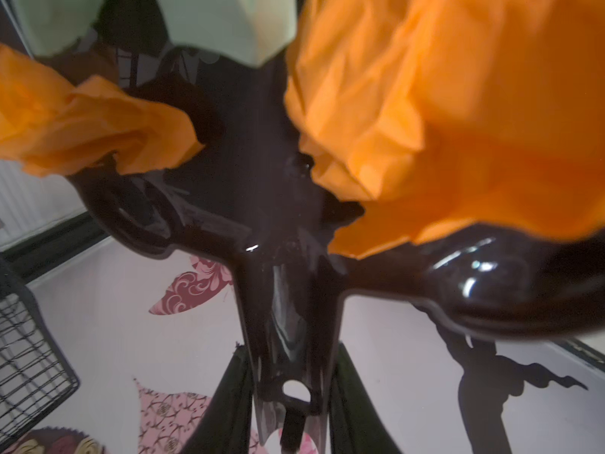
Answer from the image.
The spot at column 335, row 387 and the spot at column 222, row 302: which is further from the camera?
spot at column 222, row 302

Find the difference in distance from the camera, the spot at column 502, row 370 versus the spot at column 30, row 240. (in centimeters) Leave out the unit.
10.1

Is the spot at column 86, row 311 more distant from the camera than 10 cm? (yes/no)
yes

